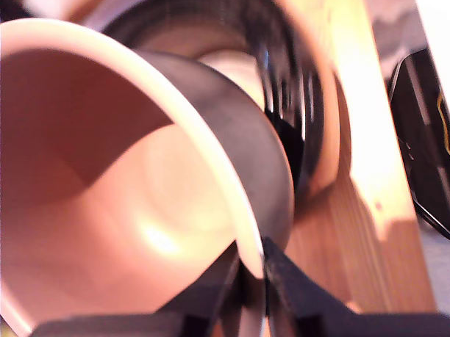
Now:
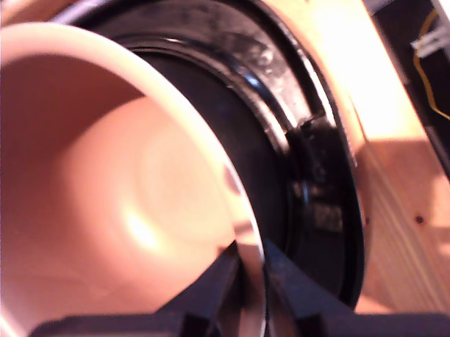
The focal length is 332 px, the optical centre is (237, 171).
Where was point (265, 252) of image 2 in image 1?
on the gripper
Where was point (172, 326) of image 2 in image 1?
on the gripper
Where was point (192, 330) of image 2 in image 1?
on the gripper
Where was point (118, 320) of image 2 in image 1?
on the gripper
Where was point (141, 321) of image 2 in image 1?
on the gripper
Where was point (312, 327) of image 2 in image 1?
on the gripper
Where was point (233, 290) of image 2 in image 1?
on the gripper
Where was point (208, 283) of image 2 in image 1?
on the gripper
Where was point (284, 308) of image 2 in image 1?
on the gripper
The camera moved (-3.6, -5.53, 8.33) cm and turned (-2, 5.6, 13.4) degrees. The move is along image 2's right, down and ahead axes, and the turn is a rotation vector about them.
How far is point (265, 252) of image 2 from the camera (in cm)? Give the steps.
Match in image 1: it moves with the camera, so can't triangulate
Depth ≈ 11.5 cm
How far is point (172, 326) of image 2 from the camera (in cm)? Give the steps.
Match in image 1: it moves with the camera, so can't triangulate
Depth ≈ 5.6 cm
